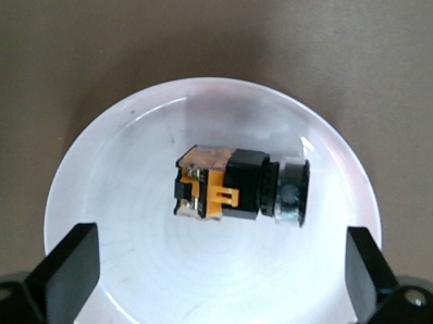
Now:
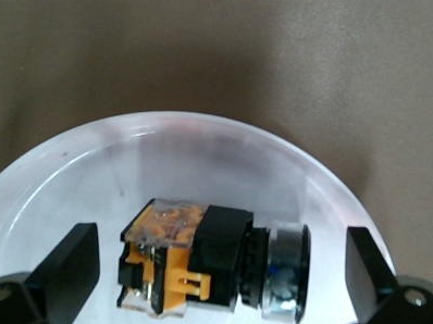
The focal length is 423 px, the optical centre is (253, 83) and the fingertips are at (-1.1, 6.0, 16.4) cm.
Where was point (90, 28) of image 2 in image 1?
[148, 20]
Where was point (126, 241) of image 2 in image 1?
[179, 167]
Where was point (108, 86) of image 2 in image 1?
[161, 62]
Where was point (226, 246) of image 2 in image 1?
[249, 171]
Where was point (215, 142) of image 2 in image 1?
[241, 102]
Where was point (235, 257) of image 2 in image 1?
[255, 178]
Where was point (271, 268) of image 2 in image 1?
[281, 186]
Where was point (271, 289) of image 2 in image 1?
[281, 200]
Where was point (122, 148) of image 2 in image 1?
[173, 108]
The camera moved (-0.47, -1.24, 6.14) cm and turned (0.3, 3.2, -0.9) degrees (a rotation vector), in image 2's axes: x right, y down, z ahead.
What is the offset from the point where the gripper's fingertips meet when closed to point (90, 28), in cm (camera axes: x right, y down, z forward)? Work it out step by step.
Match in image 1: (148, 20)
Lens distortion: small
Without the rotation = (148, 20) rotated by (-0.3, -3.2, 0.9) degrees = (124, 19)
Parallax in x = 124 - 90 = 34 px
Pixels from centre = 124 - 253 = -129 px
Depth = (focal length * move right - pixels from centre * move ahead) / parallax = (423 * (-0.47) - (-129) * 6.14) / 34 = (-198.81 - (-792.06)) / 34 = 593.25 / 34 = 17.4 cm
Right of the camera = (x - centre x) * depth / focal length = (90 - 253) * 17.4 / 423 = -6.7 cm
Down from the camera = (y - centre y) * depth / focal length = (28 - 83) * 17.4 / 423 = -2.3 cm
Offset = (right, down, depth) - fingertips = (-6.7, -2.3, 17.4) - (-1.1, 6.0, 16.4) = (-5.6, -8.3, 1.0) cm
Between the fingers? no
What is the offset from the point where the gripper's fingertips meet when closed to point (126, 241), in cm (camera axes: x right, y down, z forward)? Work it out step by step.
Match in image 1: (179, 167)
Lens distortion: small
Without the rotation = (179, 167) rotated by (-0.3, -3.2, 0.9) degrees = (153, 169)
Parallax in y = 169 - 241 = -72 px
Pixels from centre = 169 - 83 = 86 px
Depth = (focal length * move down - pixels from centre * move ahead) / parallax = (423 * (-1.24) - 86 * 6.14) / (-72) = (-524.52 - 528.04) / (-72) = -1052.56 / (-72) = 14.6 cm
Right of the camera = (x - centre x) * depth / focal length = (126 - 253) * 14.6 / 423 = -4.4 cm
Down from the camera = (y - centre y) * depth / focal length = (241 - 83) * 14.6 / 423 = 5.5 cm
Offset = (right, down, depth) - fingertips = (-4.4, 5.5, 14.6) - (-1.1, 6.0, 16.4) = (-3.3, -0.5, -1.8) cm
Between the fingers? maybe
